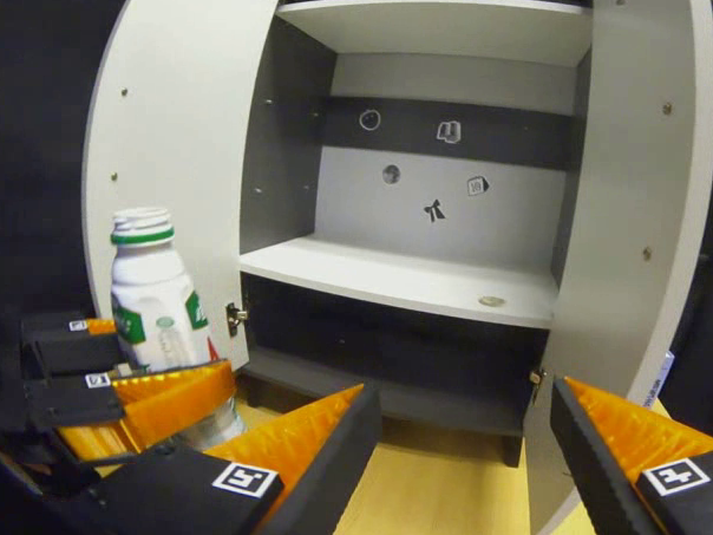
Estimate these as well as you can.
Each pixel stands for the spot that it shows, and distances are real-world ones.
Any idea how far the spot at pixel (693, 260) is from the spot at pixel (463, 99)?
approx 58.4 centimetres
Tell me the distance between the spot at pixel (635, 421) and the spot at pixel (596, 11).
47.3 centimetres
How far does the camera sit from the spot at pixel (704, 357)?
70.7 centimetres from the camera.
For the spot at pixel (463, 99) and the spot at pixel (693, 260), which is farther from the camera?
The farther one is the spot at pixel (463, 99).
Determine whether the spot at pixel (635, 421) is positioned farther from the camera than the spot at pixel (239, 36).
No
